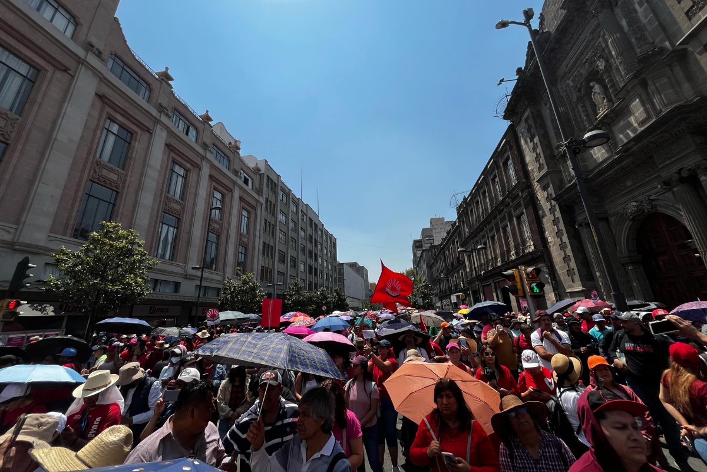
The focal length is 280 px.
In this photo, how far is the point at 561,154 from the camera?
1455cm

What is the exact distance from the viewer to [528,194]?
18375mm

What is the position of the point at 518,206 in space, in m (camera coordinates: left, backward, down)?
(-11.94, -19.95, -2.15)

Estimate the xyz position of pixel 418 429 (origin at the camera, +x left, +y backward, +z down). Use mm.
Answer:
(-705, -2988, 2095)

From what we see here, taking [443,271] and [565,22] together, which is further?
[443,271]

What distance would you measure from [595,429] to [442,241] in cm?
4755

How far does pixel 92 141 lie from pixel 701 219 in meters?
31.6

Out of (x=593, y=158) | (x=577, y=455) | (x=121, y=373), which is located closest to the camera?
(x=577, y=455)

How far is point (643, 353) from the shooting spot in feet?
14.4

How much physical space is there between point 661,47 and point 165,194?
105ft

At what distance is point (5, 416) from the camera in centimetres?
339

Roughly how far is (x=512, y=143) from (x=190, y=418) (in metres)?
23.3

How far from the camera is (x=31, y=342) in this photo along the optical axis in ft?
29.5

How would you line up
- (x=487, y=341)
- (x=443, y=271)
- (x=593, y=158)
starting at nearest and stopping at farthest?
(x=487, y=341) → (x=593, y=158) → (x=443, y=271)

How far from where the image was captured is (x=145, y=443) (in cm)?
250

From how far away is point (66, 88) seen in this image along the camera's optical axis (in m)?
17.9

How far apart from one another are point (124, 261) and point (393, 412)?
52.2 ft

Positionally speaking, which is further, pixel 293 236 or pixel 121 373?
pixel 293 236

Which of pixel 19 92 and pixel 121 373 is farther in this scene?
pixel 19 92

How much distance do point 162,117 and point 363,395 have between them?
99.9 ft

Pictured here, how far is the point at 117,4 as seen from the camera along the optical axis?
70.7 ft

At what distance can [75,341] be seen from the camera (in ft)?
26.4

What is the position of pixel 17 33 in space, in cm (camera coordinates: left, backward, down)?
(1925, -1584, -1158)
